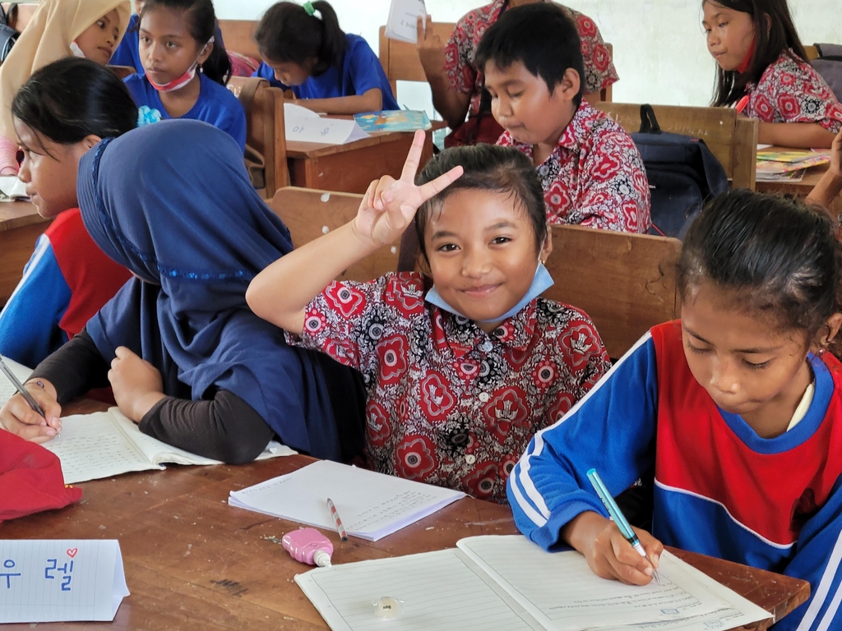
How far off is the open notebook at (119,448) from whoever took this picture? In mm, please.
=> I'd say 1509 millimeters.
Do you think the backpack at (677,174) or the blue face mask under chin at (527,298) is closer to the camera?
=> Pretty sure it's the blue face mask under chin.
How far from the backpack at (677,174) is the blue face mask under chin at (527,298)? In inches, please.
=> Roughly 33.2 inches in a straight line.
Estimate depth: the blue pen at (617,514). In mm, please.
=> It's 1245 millimeters away.
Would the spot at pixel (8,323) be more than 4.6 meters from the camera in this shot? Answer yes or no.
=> No.
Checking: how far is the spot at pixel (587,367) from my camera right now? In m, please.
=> 1.555 meters from the camera.
